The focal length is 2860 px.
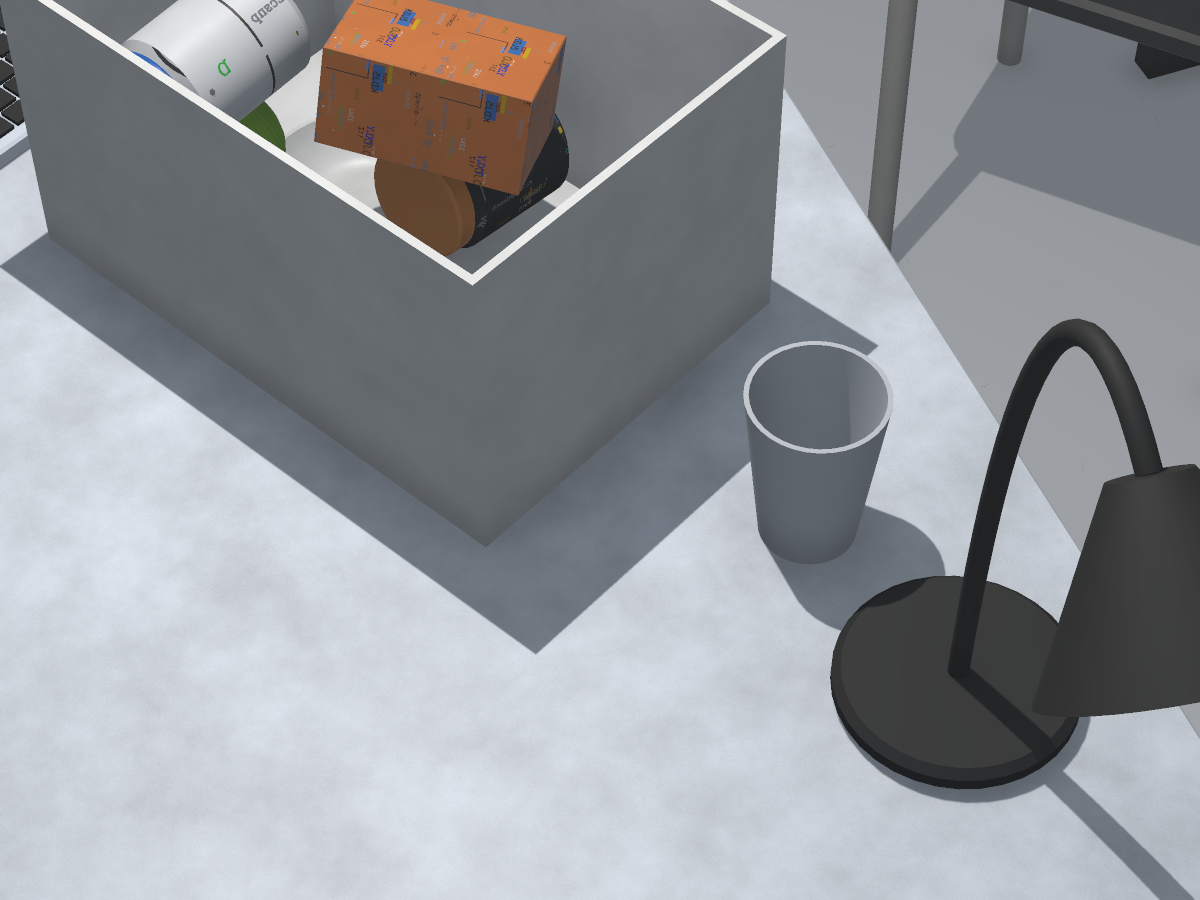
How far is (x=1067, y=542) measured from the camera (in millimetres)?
1660

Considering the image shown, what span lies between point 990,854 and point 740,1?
1964 mm

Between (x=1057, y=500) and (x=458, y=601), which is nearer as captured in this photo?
(x=458, y=601)

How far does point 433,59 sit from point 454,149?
5.4 cm

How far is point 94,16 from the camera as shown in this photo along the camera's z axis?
1.74 m

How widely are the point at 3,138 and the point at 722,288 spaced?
1.621ft

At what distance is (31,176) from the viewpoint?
6.097ft

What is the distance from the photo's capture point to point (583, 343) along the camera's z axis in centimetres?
162.1

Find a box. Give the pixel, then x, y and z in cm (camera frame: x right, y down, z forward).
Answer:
[440,90], at (-9.2, -20.8, 165.1)

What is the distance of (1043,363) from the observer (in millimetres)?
1326

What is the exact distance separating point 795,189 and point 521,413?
332 millimetres

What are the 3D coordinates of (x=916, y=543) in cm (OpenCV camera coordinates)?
(18.4, 5.4, 166.0)

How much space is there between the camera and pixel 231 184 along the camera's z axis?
1609mm

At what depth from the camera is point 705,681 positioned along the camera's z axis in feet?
5.24

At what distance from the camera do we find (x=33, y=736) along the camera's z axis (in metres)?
1.57

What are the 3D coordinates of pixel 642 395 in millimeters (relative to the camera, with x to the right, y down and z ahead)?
(25, -33, 1714)

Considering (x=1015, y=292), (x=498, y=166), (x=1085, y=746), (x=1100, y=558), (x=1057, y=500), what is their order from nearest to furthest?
(x=1100, y=558) → (x=1085, y=746) → (x=498, y=166) → (x=1057, y=500) → (x=1015, y=292)

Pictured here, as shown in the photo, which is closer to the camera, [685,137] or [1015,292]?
[685,137]
